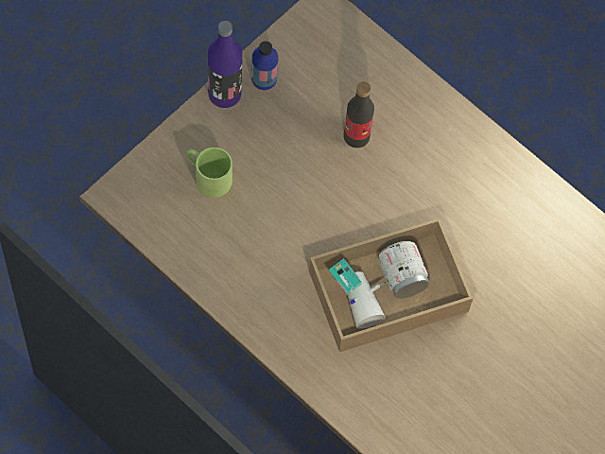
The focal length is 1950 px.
A string stretched from the jar at (404,270) to the bottle at (225,68) would measure 0.59m.
The cup at (365,305) is at a depth of 4.18m.
The camera sees the bottle at (225,68) at a depth of 4.26m.
